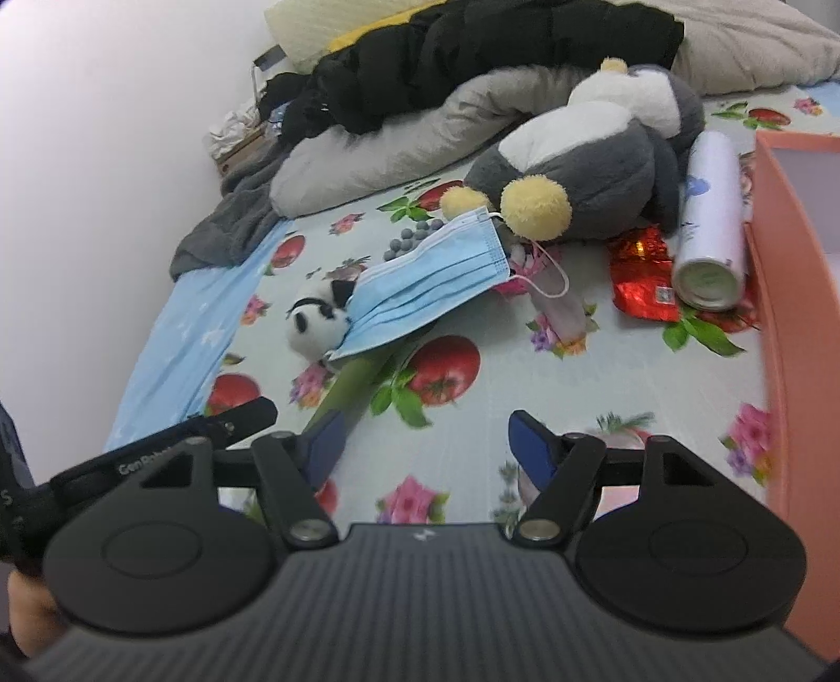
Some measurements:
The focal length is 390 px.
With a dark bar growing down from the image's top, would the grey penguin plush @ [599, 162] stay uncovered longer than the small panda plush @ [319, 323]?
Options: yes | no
no
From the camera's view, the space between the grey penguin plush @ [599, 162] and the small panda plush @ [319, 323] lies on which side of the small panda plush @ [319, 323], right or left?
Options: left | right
right
